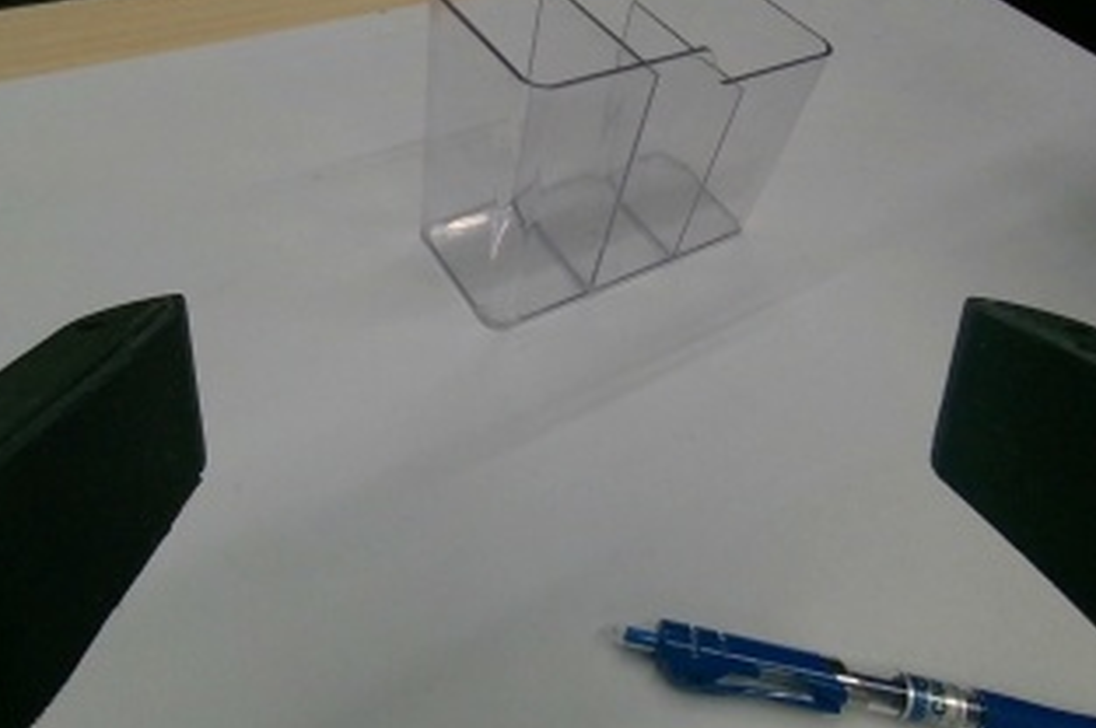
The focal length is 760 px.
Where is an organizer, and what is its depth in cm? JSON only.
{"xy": [618, 159], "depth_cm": 23.4}
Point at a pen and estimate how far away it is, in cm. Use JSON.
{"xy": [842, 694], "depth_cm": 19.9}
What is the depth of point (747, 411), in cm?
26.4
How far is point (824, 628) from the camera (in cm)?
21.8
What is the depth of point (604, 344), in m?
0.28
